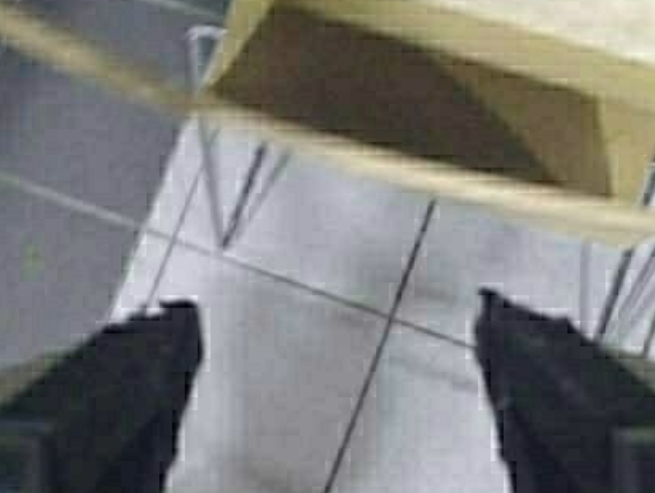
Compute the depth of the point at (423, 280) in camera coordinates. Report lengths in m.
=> 1.205
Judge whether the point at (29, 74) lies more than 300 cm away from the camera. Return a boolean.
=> false
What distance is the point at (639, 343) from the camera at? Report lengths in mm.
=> 1160
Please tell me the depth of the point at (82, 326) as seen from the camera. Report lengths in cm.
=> 125.4
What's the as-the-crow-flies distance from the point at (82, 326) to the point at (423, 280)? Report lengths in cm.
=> 41.7
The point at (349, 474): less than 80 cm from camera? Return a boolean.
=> false
